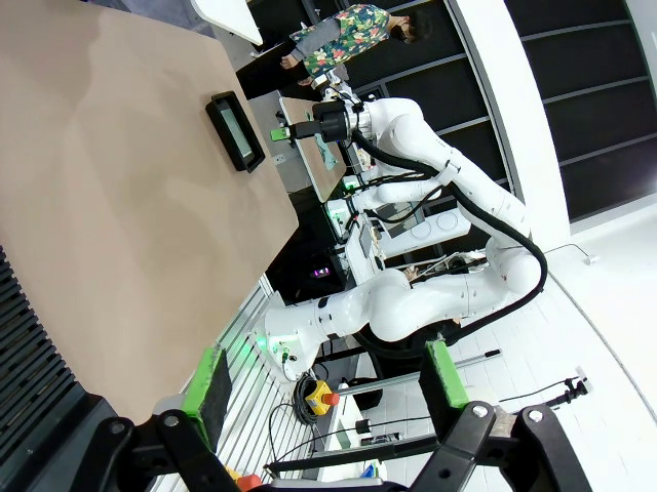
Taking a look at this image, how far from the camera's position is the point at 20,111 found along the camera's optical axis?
28.9 cm

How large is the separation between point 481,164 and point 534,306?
1.994 metres

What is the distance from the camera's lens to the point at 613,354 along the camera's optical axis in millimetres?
2390

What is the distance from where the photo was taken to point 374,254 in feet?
8.776

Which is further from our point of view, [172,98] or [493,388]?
[493,388]

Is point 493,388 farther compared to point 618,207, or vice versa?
point 618,207

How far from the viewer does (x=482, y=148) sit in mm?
4400

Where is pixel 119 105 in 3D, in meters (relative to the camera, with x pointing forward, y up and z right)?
(0.465, 0.219, -0.310)

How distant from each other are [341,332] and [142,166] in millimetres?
646

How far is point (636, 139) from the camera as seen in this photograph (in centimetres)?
382.0

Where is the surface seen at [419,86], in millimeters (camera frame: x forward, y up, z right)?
(4222, 2055, 1139)

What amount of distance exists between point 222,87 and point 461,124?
4.155 metres

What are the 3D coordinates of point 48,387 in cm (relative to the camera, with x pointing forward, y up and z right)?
(24.1, -11.7, -24.0)

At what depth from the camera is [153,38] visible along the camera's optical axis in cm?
58.8

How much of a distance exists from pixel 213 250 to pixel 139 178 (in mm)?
185

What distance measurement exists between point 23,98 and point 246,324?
0.726m

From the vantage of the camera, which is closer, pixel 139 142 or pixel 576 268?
pixel 139 142

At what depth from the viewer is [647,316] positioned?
8.253ft

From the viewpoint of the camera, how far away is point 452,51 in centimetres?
397.6

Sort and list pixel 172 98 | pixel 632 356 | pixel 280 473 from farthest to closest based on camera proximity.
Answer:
pixel 632 356, pixel 280 473, pixel 172 98

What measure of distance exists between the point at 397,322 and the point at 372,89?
412.9 cm

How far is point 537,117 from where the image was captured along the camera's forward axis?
156.40 inches

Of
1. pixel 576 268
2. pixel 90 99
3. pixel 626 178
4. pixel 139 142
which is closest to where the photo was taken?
pixel 90 99
